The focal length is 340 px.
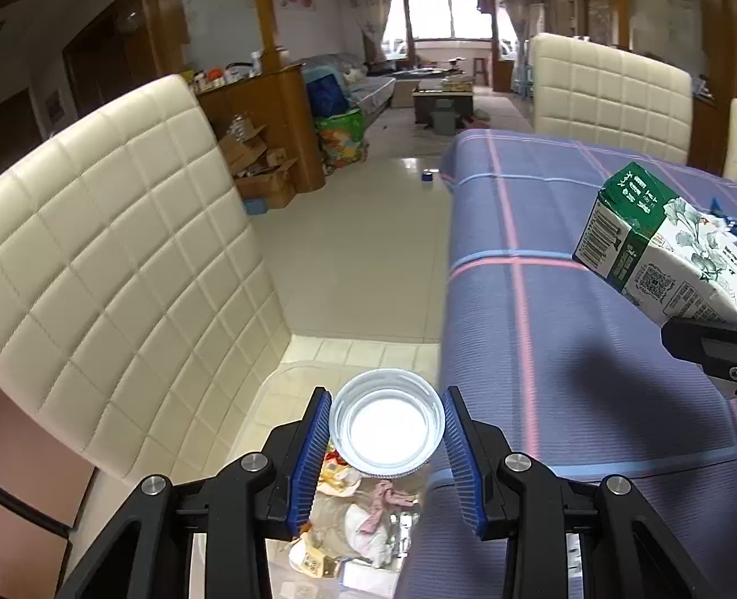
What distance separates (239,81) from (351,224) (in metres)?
1.218

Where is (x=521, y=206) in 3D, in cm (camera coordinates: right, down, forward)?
(14.7, -9.2, 30.4)

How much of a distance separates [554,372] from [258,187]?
7.078 feet

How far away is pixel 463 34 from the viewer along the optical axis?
13.729 ft

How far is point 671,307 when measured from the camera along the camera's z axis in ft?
0.299

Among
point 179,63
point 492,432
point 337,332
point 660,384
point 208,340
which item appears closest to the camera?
point 492,432

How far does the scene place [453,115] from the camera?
276.8 cm

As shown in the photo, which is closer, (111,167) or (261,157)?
(111,167)

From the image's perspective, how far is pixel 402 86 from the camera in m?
3.891

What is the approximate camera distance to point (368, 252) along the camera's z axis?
1612 millimetres

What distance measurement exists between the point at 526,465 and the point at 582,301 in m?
0.178

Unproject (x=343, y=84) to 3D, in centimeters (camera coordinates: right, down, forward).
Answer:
(-22.1, -174.9, 241.0)

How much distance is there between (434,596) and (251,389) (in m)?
0.469

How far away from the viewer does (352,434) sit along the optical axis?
0.371 ft

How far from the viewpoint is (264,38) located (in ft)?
5.214

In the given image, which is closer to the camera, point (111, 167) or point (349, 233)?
point (111, 167)

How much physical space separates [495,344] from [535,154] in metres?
0.353

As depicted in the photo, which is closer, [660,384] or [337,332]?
[660,384]

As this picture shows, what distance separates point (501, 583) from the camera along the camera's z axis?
98mm

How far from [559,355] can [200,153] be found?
0.435 m

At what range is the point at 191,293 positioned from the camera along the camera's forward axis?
38.8 cm

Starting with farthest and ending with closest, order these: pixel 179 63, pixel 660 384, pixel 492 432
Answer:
pixel 179 63, pixel 660 384, pixel 492 432

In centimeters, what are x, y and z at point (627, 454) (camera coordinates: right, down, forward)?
(13.1, 7.7, 12.5)
